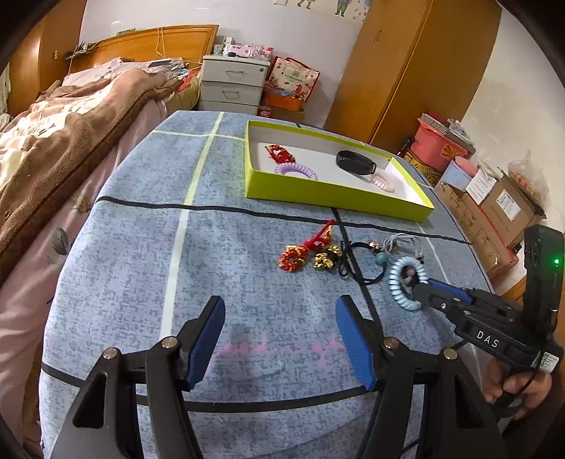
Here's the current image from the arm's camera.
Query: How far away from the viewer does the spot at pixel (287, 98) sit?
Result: Roughly 1323 millimeters.
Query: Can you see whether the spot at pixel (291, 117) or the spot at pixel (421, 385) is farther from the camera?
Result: I'd go with the spot at pixel (291, 117).
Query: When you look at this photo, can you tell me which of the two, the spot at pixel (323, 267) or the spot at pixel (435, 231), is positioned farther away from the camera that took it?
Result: The more distant is the spot at pixel (435, 231).
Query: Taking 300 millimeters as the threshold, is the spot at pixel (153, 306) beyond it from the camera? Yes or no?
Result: No
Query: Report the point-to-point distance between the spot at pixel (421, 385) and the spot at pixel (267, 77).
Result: I'd say 1740 millimeters.
